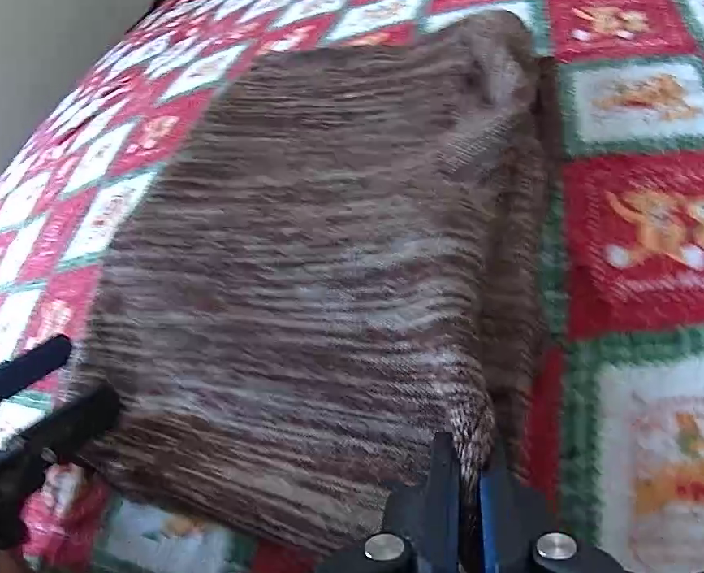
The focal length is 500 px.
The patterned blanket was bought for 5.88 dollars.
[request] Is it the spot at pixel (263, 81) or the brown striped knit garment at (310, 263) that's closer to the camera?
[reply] It looks like the brown striped knit garment at (310, 263) is nearer.
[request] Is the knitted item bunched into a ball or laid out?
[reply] Laid out, mostly flat
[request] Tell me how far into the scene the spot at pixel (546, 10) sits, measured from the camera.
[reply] Its depth is about 29.3 cm.
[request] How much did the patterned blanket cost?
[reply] 5.88 dollars
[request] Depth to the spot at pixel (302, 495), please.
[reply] That's 13.6 cm.
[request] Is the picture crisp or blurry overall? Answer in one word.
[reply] Blurry
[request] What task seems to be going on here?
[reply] Folding a piece of clothing
